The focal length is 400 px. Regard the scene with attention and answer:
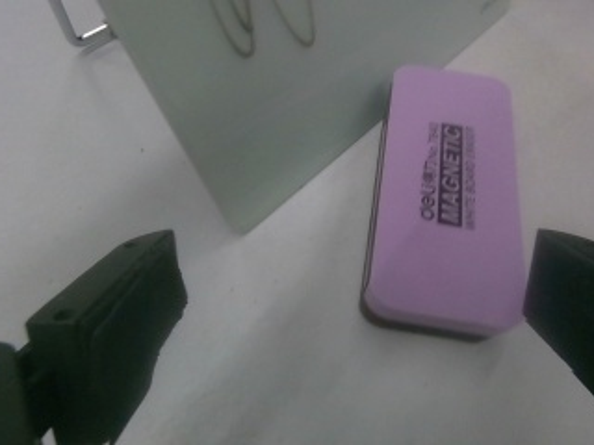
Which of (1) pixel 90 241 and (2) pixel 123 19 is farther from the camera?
(1) pixel 90 241

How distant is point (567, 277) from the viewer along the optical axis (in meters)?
0.079

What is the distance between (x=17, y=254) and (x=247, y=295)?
9.1 cm

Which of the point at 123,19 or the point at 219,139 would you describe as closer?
the point at 123,19

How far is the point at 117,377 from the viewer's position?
2.69 inches

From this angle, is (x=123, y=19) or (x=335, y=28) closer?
(x=123, y=19)

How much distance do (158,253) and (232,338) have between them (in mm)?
70

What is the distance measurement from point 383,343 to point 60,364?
4.30 inches

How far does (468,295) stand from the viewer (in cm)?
12.6

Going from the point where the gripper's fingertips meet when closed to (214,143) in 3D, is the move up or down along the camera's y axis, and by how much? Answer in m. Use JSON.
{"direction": "up", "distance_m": 0.034}

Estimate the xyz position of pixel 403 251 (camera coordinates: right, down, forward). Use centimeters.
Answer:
(3.5, 1.0, 13.2)

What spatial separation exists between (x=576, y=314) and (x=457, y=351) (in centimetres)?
7.3

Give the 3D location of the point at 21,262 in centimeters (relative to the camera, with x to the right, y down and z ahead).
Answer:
(-10.5, 1.5, 15.7)

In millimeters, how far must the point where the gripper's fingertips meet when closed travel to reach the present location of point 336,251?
49

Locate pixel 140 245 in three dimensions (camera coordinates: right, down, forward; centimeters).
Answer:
(-3.3, 0.5, 8.6)

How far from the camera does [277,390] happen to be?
13.7 cm

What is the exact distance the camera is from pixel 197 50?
0.394 ft

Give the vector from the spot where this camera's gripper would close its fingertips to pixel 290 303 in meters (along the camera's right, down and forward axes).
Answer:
(-0.016, 0.023, 0.038)

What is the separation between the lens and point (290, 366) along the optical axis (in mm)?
141

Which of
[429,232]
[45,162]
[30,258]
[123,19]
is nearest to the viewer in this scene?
[123,19]

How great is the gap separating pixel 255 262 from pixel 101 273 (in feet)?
0.283

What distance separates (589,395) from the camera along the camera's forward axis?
0.138 metres

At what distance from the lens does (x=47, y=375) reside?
0.201ft

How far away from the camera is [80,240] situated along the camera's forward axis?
0.162 metres

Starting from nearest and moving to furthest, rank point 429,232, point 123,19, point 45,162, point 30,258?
point 123,19 < point 429,232 < point 30,258 < point 45,162

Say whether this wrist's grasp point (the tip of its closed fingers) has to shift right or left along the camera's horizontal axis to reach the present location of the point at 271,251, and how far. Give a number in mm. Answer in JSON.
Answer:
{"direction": "left", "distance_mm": 24}

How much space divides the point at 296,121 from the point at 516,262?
0.309 feet
